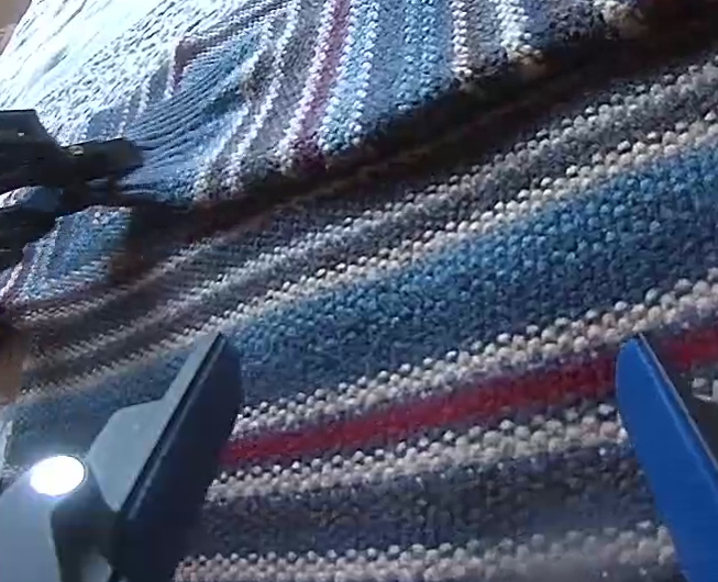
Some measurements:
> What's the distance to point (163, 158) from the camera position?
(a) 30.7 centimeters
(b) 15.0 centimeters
a
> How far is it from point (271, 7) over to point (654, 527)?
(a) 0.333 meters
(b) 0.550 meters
a
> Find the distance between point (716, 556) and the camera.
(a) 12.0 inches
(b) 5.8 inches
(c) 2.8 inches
c
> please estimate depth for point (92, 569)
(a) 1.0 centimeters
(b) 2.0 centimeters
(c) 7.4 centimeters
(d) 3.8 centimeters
c
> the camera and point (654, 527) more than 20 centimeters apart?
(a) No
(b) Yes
a
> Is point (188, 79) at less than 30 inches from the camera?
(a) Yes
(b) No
a
